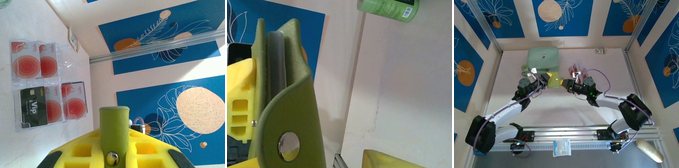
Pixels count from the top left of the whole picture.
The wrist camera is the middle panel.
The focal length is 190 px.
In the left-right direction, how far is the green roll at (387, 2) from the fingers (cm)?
right by 11.2 cm
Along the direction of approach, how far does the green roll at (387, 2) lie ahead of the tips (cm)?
roughly 31.9 cm
